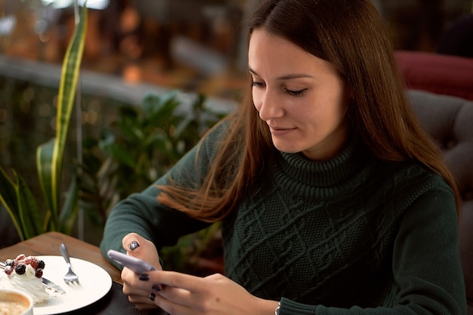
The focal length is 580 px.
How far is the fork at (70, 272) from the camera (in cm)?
109.7
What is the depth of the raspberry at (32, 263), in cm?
103.6
